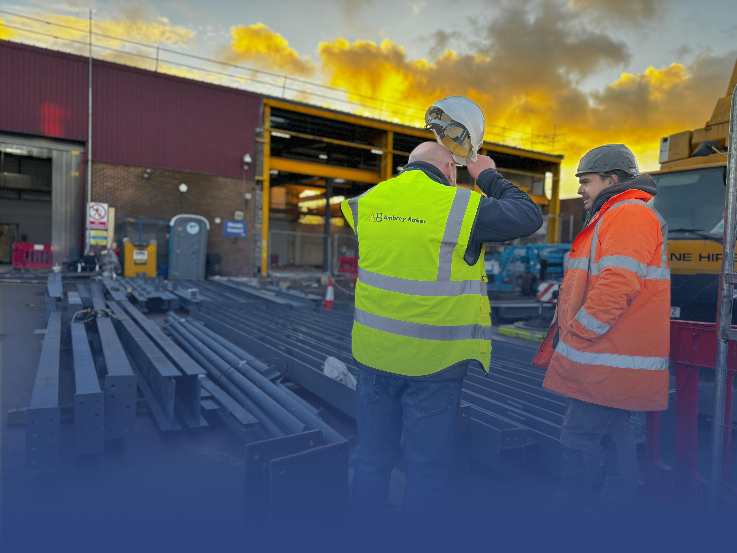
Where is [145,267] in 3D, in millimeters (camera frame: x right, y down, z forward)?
(-7211, -290, 15406)

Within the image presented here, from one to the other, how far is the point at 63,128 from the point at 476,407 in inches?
678

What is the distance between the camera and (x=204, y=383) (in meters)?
4.66

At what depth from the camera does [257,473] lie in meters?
2.20

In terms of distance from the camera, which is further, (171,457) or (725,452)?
(171,457)

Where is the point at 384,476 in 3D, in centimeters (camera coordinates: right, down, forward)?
(7, 91, 216)

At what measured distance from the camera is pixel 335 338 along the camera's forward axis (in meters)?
6.30

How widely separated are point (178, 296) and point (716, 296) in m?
9.21

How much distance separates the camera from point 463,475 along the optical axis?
322 cm

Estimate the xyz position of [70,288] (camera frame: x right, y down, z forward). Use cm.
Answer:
(-671, 26, 1074)

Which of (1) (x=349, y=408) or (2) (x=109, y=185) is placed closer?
(1) (x=349, y=408)

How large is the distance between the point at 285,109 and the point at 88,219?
335 inches

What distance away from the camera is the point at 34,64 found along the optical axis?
15.3m

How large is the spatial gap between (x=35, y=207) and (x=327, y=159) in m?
15.8

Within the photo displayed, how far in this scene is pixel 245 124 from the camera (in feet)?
60.8

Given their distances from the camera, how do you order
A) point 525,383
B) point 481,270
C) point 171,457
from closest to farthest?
point 481,270 < point 171,457 < point 525,383

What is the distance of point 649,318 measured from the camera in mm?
2299

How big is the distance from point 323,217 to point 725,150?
80.3 ft

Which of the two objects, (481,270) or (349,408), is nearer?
(481,270)

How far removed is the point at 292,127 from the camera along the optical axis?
21.6 m

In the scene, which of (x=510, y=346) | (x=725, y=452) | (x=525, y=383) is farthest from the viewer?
(x=510, y=346)

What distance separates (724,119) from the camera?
6.69 m

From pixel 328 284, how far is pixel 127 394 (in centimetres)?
1576
